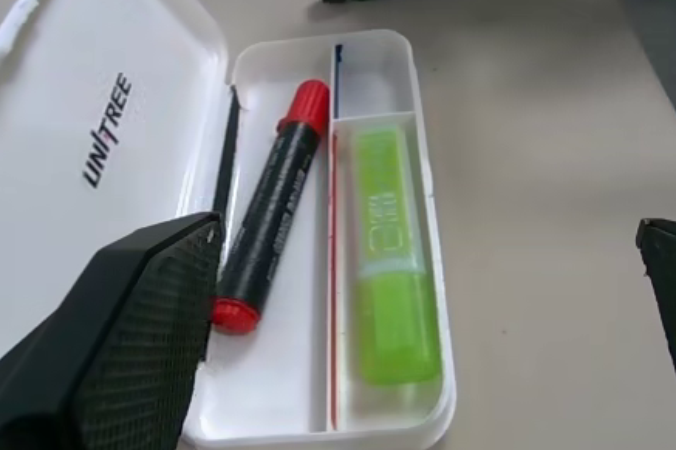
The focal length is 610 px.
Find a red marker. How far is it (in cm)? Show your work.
Location: (266, 211)
Edge pixels: (251, 199), (292, 213)
Size in the image = √((292 - 251)² + (213 - 199)²) = 43 px
Physical size ≈ 1.6 cm
Distance = focal length · physical size / size in the image = 610 · 1.6 / 43 = 22.7 cm
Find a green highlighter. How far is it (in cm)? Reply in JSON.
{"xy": [390, 254], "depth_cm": 20.6}
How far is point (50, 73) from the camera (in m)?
0.190
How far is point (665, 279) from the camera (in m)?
0.094
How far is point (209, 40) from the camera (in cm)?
28.2
